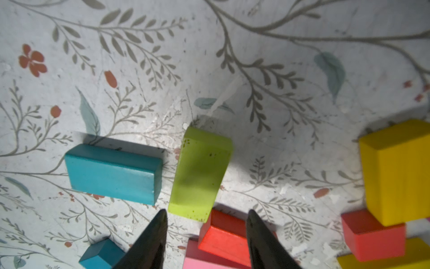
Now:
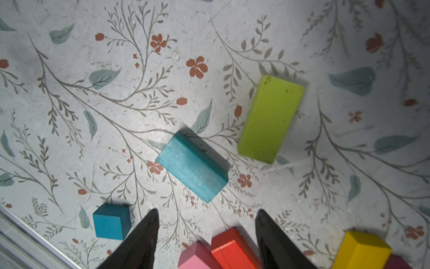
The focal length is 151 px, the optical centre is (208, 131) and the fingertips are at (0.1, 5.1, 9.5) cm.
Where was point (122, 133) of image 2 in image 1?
[45, 178]
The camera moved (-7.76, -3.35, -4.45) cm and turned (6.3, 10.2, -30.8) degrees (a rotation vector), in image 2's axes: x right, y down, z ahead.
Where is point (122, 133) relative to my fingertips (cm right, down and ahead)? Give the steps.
Same point in image 1: (45, 178)
Lens distortion: small
With the camera's turn undone = (45, 178) rotated by (-6.3, -10.2, 30.8) degrees = (-36, 85)
Disparity in x = -36 − 122 = -158 px
Pixels from centre = -36 − 208 = -244 px
Depth = (focal length × move right − pixels from centre × move ahead) ÷ disparity = (151 × (-7.76) − (-244) × (-4.45)) ÷ (-158) = (-1171.76 − 1085.8) ÷ (-158) = -2257.56 ÷ (-158) = 14.3 cm
Right of the camera = (x − centre x) × depth ÷ focal length = (122 − 208) × 14.3 ÷ 151 = -8.1 cm
Down from the camera = (y − centre y) × depth ÷ focal length = (133 − 131) × 14.3 ÷ 151 = 0.2 cm
From the fingertips = (right, down, depth) − fingertips = (-8.1, 0.2, 14.3) − (0.1, 5.1, 9.5) = (-8.2, -4.9, 4.8) cm
Between the fingers? no
